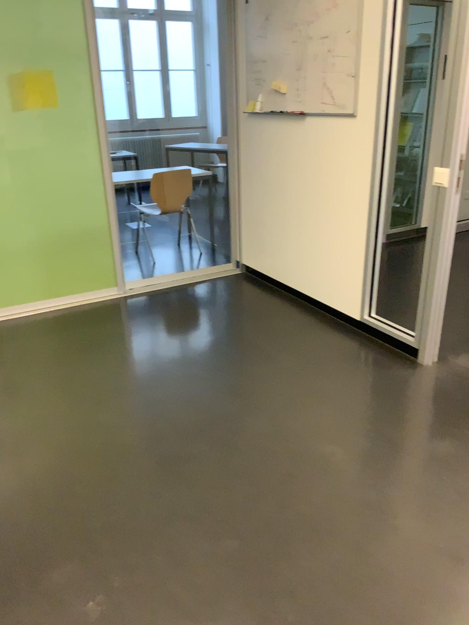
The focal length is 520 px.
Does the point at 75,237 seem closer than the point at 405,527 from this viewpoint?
No

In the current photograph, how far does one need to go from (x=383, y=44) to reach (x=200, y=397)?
6.73 ft

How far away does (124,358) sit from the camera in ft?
10.1

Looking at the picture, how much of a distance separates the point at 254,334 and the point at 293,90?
1607 millimetres

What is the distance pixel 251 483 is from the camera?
2.06 meters

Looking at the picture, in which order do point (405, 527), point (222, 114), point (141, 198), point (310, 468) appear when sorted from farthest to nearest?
1. point (141, 198)
2. point (222, 114)
3. point (310, 468)
4. point (405, 527)

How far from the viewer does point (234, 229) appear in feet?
14.4

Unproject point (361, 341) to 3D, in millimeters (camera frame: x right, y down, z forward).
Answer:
(786, 222, 3199)

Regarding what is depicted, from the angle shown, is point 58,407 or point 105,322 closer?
point 58,407

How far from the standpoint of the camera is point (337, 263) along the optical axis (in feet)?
11.1

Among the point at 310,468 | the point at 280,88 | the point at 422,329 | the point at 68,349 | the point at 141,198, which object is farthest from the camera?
the point at 141,198

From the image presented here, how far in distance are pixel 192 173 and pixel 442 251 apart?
2.84m

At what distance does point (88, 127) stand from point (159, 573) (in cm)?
295

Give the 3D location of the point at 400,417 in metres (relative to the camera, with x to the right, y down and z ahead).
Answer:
(0.78, 0.52, 2.44)

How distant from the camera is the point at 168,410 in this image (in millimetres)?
2561

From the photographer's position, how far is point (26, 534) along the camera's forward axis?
1.84 m

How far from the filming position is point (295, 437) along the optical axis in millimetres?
2328

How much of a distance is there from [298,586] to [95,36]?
3.47 metres

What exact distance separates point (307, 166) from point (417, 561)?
2491 mm

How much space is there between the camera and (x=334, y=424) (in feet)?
7.88

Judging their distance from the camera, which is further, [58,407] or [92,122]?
[92,122]

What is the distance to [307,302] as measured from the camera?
12.5 ft

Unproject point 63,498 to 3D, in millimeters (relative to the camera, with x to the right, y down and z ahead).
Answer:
(-652, 739, 1999)
